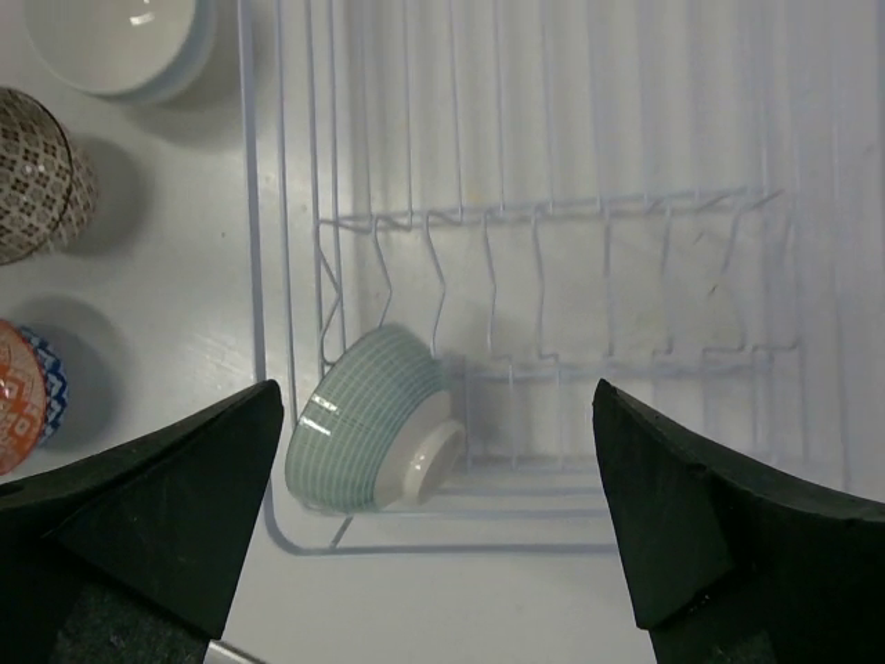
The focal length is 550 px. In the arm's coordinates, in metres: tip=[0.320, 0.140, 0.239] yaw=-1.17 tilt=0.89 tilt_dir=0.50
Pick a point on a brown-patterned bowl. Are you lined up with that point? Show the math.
Brown-patterned bowl: pixel (47, 176)
Spot straight below the gripper: (489, 359)
Gap right in the picture ≈ -0.280 m
Gap up in the picture ≈ 0.120 m
Picture right, in the arm's axes = (cos(yaw), sin(yaw)) = (cos(-1.17), sin(-1.17)) = (0.390, -0.921)
Picture up, in the arm's axes = (-sin(yaw), cos(yaw)) = (0.921, 0.390)
Move = gap right × picture right + gap up × picture up = -0.280 × (0.390, -0.921) + 0.120 × (0.921, 0.390) = (0.001, 0.305) m
Target = tip + move = (0.320, 0.140) + (0.001, 0.305) = (0.321, 0.445) m
Length of the move = √(0.001² + 0.305²) = 0.305 m
Lined up (within 0.02 m)? 0.305 ≥ 0.02, so no
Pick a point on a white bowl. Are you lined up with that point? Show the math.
White bowl: pixel (127, 51)
Spot straight below the gripper: (489, 359)
Gap right in the picture ≈ -0.254 m
Gap up in the picture ≈ 0.218 m
Picture right, in the arm's axes = (cos(yaw), sin(yaw)) = (cos(-1.17), sin(-1.17)) = (0.390, -0.921)
Picture up, in the arm's axes = (-sin(yaw), cos(yaw)) = (0.921, 0.390)
Move = gap right × picture right + gap up × picture up = -0.254 × (0.390, -0.921) + 0.218 × (0.921, 0.390) = (0.102, 0.319) m
Target = tip + move = (0.320, 0.140) + (0.102, 0.319) = (0.422, 0.459) m
Length of the move = √(0.102² + 0.319²) = 0.335 m
Lined up (within 0.02 m)? 0.335 ≥ 0.02, so no
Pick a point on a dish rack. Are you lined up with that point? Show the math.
Dish rack: pixel (585, 192)
Spot straight below the gripper: (489, 359)
Gap right in the picture ≈ 0.065 m
Gap up in the picture ≈ 0.113 m
Picture right, in the arm's axes = (cos(yaw), sin(yaw)) = (cos(-1.17), sin(-1.17)) = (0.390, -0.921)
Picture up, in the arm's axes = (-sin(yaw), cos(yaw)) = (0.921, 0.390)
Move = gap right × picture right + gap up × picture up = 0.065 × (0.390, -0.921) + 0.113 × (0.921, 0.390) = (0.129, -0.016) m
Target = tip + move = (0.320, 0.140) + (0.129, -0.016) = (0.449, 0.124) m
Length of the move = √(0.129² + (-0.016)²) = 0.130 m
Lined up (within 0.02 m)? 0.130 ≥ 0.02, so no
